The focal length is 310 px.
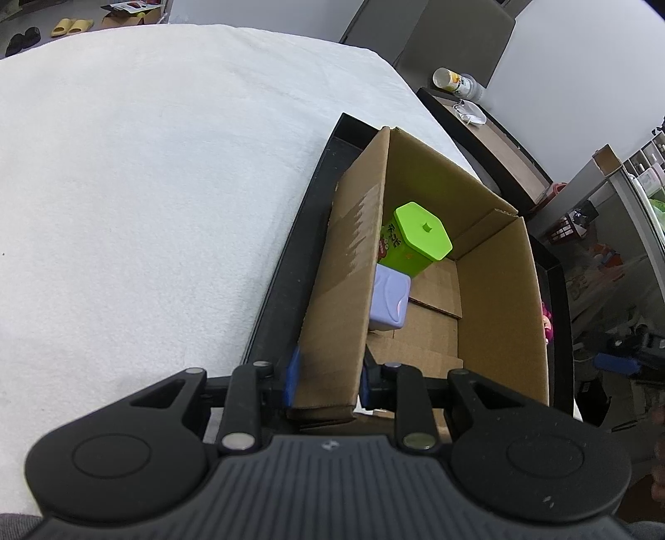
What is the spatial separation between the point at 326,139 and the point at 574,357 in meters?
0.804

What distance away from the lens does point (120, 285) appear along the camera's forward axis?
0.169 m

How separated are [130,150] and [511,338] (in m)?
0.353

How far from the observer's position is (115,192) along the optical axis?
0.193 metres

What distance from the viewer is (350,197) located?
7.99 inches

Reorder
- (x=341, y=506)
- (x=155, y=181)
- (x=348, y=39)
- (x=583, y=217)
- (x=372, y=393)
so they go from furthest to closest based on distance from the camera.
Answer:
(x=348, y=39)
(x=583, y=217)
(x=155, y=181)
(x=372, y=393)
(x=341, y=506)

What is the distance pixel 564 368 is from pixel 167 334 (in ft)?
1.485

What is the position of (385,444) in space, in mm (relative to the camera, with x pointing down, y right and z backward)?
(35, 12, -57)

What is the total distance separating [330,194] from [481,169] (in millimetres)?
394

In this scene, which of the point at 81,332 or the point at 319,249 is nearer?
the point at 81,332

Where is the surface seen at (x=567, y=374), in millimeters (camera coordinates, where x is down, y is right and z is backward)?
(130, 319, -310)

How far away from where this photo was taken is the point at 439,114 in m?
0.533

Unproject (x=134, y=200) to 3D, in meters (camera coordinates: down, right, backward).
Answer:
(-0.060, -0.149, -0.198)

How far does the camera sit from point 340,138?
32.4 centimetres

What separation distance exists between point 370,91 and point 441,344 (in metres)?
0.405

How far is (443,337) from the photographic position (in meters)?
0.257

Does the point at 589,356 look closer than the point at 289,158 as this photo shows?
No

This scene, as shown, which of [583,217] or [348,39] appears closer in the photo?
[583,217]

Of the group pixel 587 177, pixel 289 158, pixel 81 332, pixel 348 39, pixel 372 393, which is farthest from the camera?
pixel 348 39

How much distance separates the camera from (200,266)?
0.657ft

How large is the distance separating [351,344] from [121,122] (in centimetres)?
29.0

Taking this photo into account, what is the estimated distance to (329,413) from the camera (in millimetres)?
120

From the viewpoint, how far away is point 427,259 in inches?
8.57
